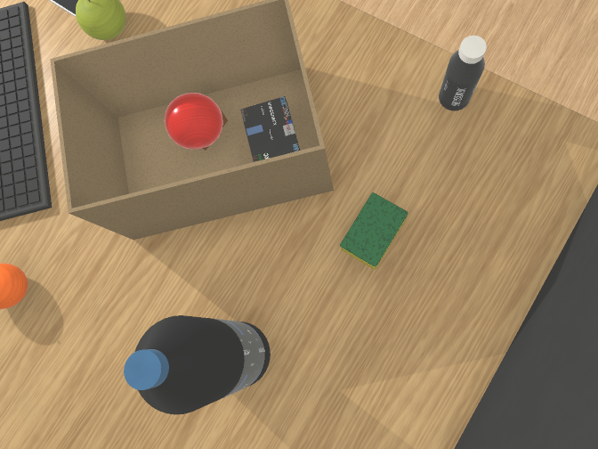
Prompt: For this image, determine the depth of pixel (425,318).
Response: 67.7 centimeters

Prompt: How far away does pixel (306,137) sit from the point where this was shot?
Response: 74.7 centimeters

Prompt: I need to know which of the box at pixel (270,129) and the bottle at pixel (196,362) is farther from the camera.
Response: the box

Prompt: I need the actual distance from the box at pixel (270,129) to the sponge at pixel (374,231), not the on-screen one.
Response: 20.7 centimeters

Prompt: Who is nearer to the camera, pixel (46,413) or pixel (499,10)?
Response: pixel (46,413)

Prompt: Depth reading at the sponge at pixel (374,231)?
Response: 67.5 centimeters

Prompt: Checking: how far is pixel (182,328) from my camera right now?
Response: 45.8 centimeters

Prompt: Find out if pixel (524,154) is farther than 180 centimeters from the camera
Response: no

